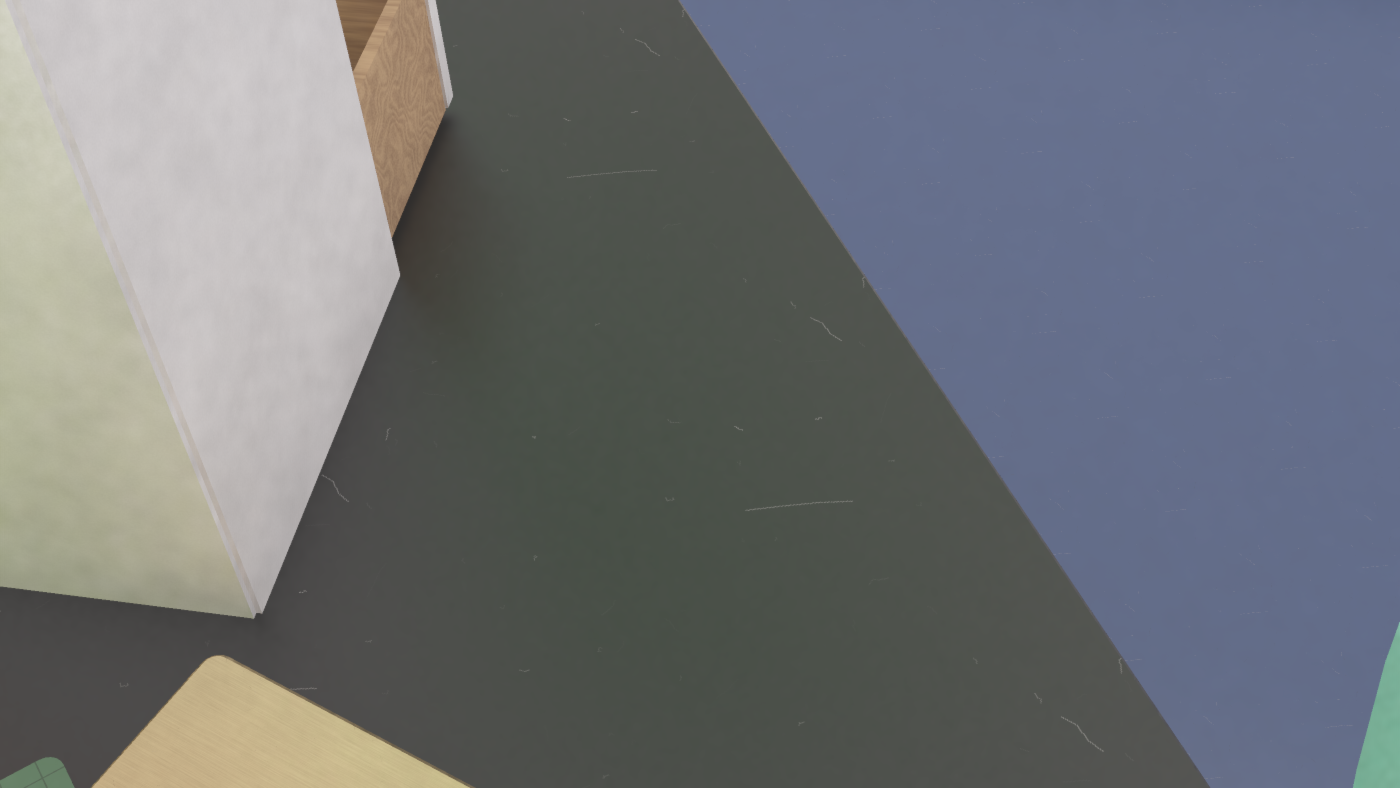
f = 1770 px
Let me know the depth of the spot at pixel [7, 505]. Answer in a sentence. The spot at pixel [7, 505] is at a depth of 0.836 m.
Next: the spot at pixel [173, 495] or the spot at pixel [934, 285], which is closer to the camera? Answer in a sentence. Comparing the spot at pixel [173, 495] with the spot at pixel [934, 285], the nearer to the camera is the spot at pixel [173, 495].
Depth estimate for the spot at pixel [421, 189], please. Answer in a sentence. From where the picture was taken, the spot at pixel [421, 189] is about 1.082 m away.
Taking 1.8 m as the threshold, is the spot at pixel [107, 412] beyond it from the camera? No.
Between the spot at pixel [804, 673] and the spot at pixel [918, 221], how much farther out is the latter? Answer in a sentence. In this image, the spot at pixel [918, 221] is behind the spot at pixel [804, 673] by roughly 1.573 m.
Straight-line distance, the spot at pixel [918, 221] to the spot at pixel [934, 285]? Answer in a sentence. Between the spot at pixel [918, 221] and the spot at pixel [934, 285], the distance is 0.125 m.
